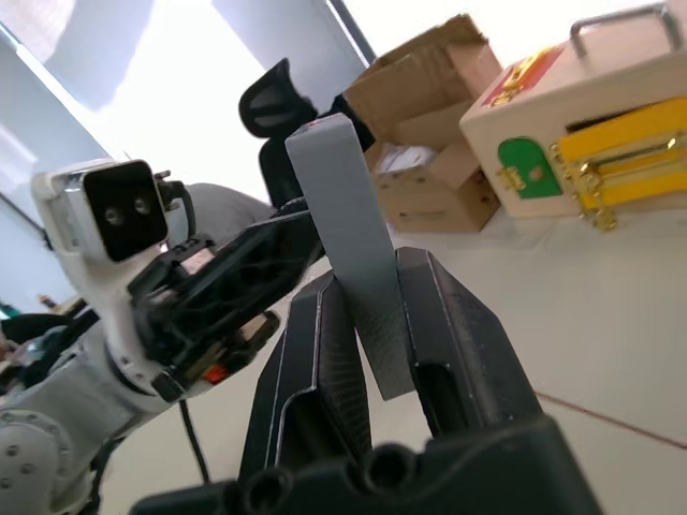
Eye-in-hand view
What's the distance from my viewpoint to the surface at (19, 431)?
[1] 7.9 in
[2] 4.1 in
[1]
What's the distance from my viewpoint to the surface at (589, 71)?
[1] 9.0 in
[2] 21.5 in
[3] 13.9 in
[4] 33.3 in
[3]
Checking: how far is the surface at (243, 238) from my camera right now?
[1] 5.9 in
[2] 4.1 in
[1]
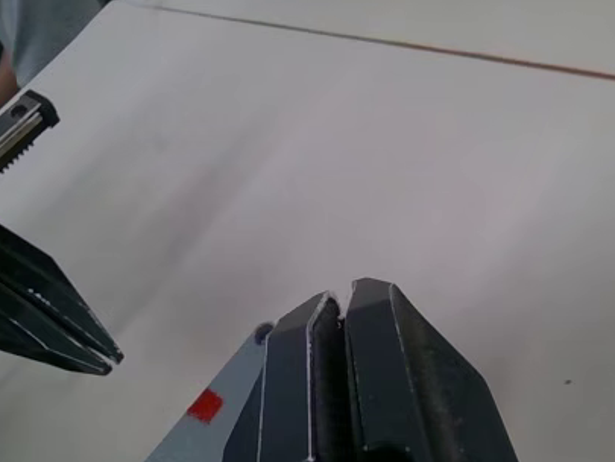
What's the distance from my viewpoint to the surface at (357, 426)?
[1] 2.7 in
[2] 1.4 in
[3] 5.2 in
[4] 10.2 in
[1]
What's the distance from my viewpoint to the surface at (359, 46)?
[1] 57.3 in
[2] 113.4 in
[3] 14.6 in
[4] 29.0 in
[3]
Checking: how far is the surface at (214, 117) from my camera right now?
[1] 7.6 in
[2] 14.4 in
[3] 4.0 in
[4] 2.1 in
[2]
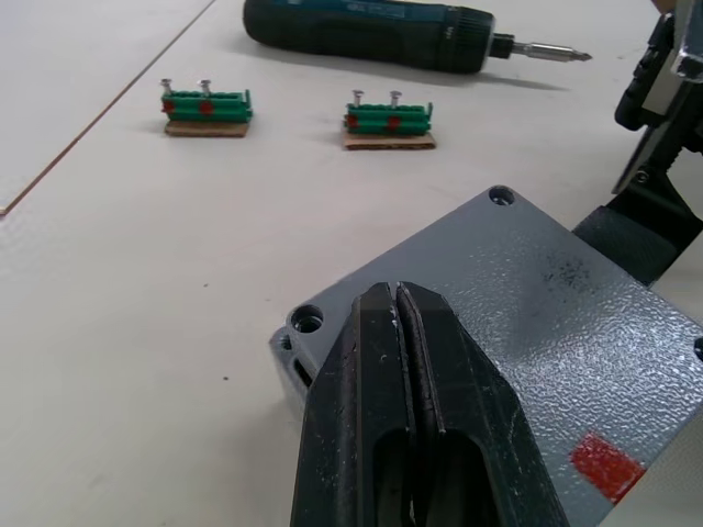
What's the distance from my viewpoint to the surface at (446, 164)?
[1] 17.3 in
[2] 9.2 in
[3] 2.6 in
[4] 4.9 in
[2]
What's the distance from my viewpoint to the surface at (557, 463)?
[1] 3.4 in
[2] 8.6 in
[3] 5.4 in
[1]
Checking: how far is the surface at (322, 429) from my camera right now?
[1] 2.4 in
[2] 4.8 in
[1]
